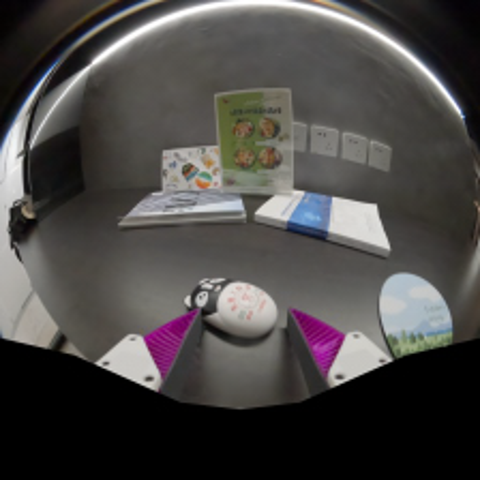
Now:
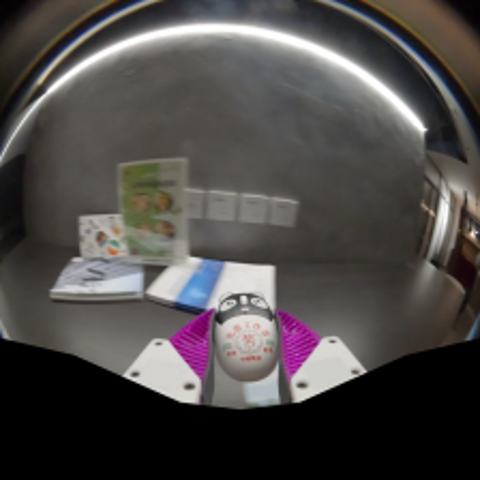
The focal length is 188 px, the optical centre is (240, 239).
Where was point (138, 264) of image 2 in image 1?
[235, 193]
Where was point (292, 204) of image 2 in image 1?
[387, 149]
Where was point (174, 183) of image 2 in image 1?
[280, 110]
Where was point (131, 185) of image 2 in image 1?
[231, 112]
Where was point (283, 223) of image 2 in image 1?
[380, 167]
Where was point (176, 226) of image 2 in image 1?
[283, 153]
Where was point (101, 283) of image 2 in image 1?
[192, 208]
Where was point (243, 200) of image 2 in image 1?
[344, 137]
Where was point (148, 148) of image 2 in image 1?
[244, 84]
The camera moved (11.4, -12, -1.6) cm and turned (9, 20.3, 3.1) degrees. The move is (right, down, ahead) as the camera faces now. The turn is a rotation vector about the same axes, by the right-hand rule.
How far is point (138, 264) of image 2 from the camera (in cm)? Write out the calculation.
In image 1: (235, 193)
Lens distortion: too large to triangulate
Depth ≈ 52.6 cm
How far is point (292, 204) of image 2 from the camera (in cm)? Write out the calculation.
In image 1: (387, 149)
Lens distortion: too large to triangulate
Depth ≈ 61.0 cm
